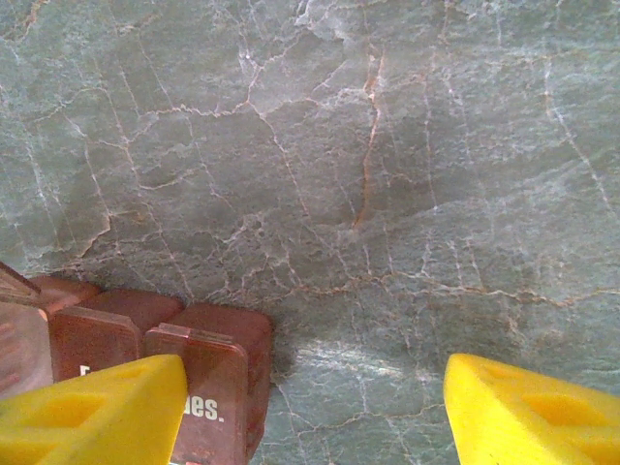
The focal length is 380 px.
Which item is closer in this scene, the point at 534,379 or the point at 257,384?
the point at 534,379

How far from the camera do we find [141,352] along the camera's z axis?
0.095 m

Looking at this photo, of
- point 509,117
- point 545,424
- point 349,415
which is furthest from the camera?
point 349,415

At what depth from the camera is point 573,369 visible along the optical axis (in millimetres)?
94

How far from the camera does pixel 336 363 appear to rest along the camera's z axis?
108mm

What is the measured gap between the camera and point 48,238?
0.123 metres

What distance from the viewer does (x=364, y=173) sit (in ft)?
0.316

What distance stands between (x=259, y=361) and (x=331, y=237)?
0.037m

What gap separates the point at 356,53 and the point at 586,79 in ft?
0.168

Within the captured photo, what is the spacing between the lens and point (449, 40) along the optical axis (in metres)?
0.086

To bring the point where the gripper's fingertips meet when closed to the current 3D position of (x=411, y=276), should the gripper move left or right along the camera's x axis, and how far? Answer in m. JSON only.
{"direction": "right", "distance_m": 0.025}

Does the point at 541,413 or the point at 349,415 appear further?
the point at 349,415

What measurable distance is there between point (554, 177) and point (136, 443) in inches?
4.09

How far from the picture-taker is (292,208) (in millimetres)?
102

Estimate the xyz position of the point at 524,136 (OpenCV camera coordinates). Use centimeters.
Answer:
(4.8, -2.1, 8.6)

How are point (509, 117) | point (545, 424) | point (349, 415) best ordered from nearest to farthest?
point (545, 424)
point (509, 117)
point (349, 415)

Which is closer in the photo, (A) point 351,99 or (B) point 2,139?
(A) point 351,99

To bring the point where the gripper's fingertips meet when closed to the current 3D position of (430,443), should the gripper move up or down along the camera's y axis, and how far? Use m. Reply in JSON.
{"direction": "down", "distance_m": 0.025}

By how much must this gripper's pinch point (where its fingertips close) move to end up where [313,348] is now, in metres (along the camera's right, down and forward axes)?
(-0.001, -0.001, 0.016)

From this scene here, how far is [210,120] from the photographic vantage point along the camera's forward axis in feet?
0.338

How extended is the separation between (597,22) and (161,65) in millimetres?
105

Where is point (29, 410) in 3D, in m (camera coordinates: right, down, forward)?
(-0.049, 0.031, 0.064)

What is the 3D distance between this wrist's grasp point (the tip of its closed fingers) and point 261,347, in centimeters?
1.6

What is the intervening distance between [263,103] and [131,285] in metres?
0.071

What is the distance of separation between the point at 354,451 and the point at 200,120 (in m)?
0.106

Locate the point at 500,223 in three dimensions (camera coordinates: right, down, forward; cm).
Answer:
(4.5, -0.1, 9.1)

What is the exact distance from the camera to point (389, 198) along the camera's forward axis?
0.096m
